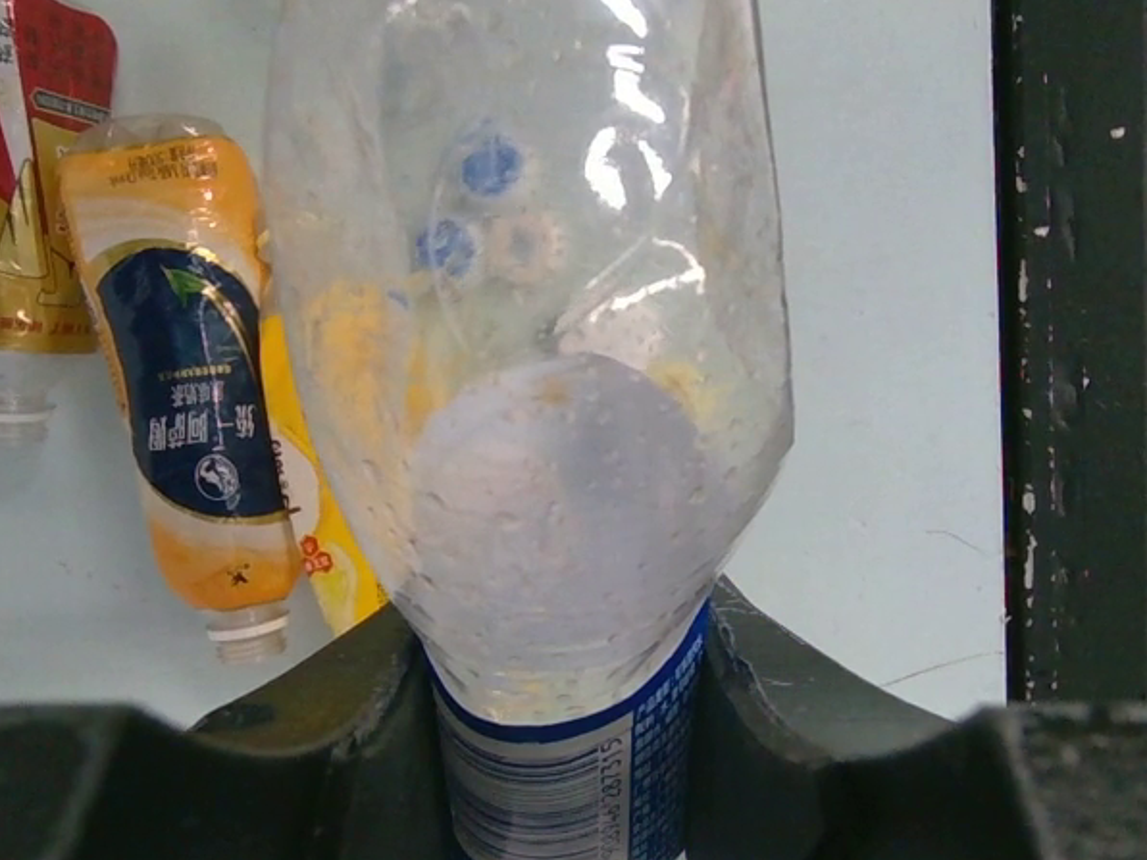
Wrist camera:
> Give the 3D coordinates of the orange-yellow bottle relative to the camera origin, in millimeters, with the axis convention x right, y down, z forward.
(-161, -100, 305)
